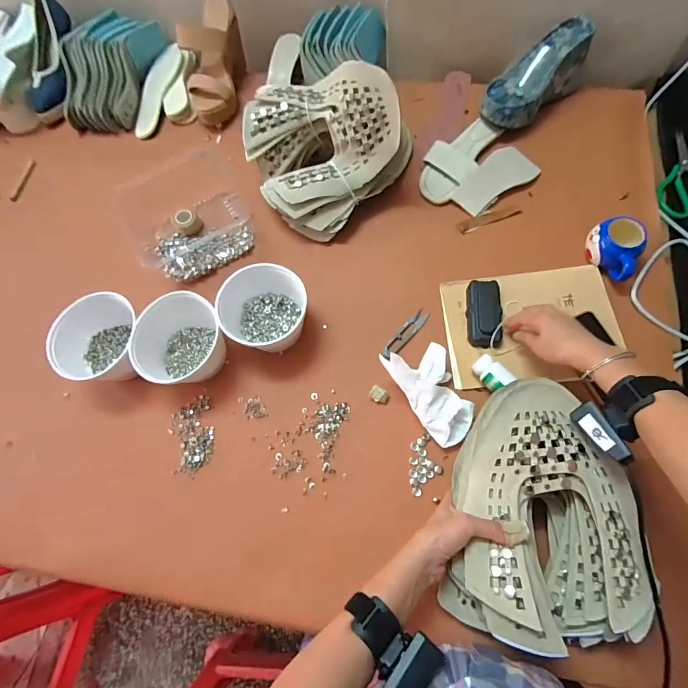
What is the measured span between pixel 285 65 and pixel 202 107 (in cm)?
19.7

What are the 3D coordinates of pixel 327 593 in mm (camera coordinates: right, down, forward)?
(-19, 308, 457)

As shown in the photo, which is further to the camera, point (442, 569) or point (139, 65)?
point (139, 65)

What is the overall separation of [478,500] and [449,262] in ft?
1.469

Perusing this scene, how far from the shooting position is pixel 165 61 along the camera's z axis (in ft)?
2.841

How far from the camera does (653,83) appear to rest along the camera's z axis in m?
0.806

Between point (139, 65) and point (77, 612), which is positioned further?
point (77, 612)

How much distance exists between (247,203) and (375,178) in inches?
9.76

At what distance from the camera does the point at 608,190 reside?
672 millimetres

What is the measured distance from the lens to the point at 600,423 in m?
0.389

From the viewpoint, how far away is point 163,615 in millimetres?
1206

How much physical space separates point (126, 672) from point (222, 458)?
114.0cm

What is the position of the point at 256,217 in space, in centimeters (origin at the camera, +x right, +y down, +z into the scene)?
(-15.7, -22.8, 72.2)

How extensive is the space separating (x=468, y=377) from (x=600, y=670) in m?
0.366

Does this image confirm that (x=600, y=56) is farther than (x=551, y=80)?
Yes

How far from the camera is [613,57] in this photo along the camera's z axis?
81.8 centimetres

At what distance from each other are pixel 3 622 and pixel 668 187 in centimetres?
172.4

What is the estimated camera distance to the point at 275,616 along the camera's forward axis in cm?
44.6

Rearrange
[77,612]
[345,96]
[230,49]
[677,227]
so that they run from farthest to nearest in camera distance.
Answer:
1. [77,612]
2. [230,49]
3. [677,227]
4. [345,96]

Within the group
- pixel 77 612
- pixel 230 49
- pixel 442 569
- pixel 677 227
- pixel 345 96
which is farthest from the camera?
pixel 77 612

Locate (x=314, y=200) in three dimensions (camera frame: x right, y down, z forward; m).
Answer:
(-0.046, -0.234, 0.644)

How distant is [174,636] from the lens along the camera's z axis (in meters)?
1.188

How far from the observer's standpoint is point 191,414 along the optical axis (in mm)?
583
